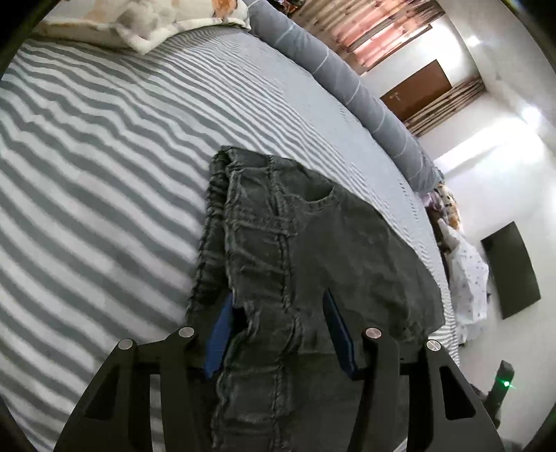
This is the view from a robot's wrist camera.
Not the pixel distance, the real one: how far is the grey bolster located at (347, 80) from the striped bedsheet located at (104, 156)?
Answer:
About 0.883 m, straight-line.
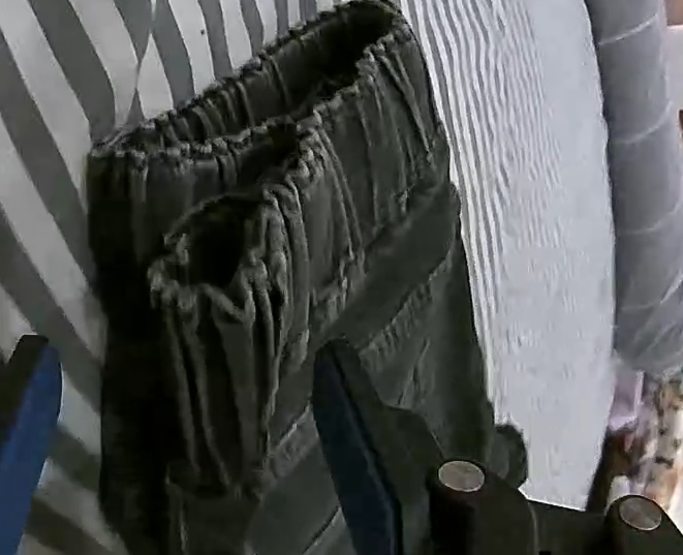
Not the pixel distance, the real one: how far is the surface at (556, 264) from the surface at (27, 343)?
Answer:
About 0.549 m, straight-line.
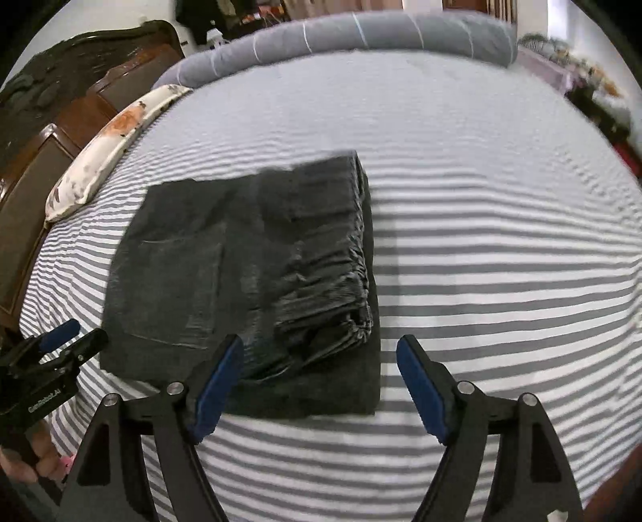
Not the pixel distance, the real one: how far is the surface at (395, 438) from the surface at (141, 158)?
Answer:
About 0.670 m, straight-line.
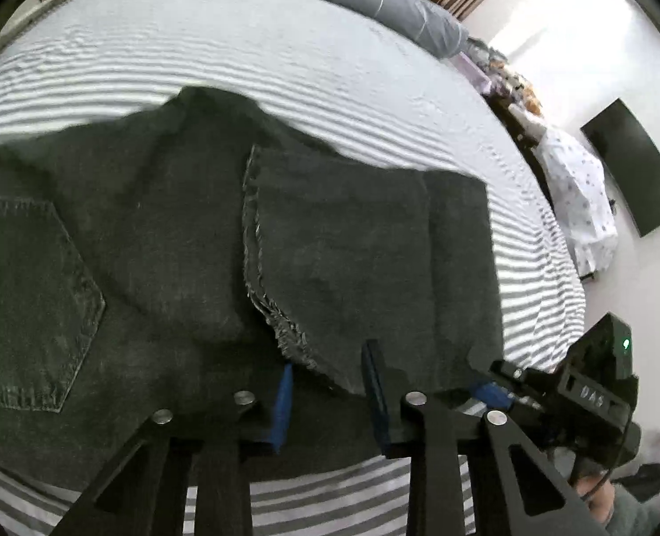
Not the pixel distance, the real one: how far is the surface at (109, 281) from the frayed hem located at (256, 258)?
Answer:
About 0.076 m, straight-line.
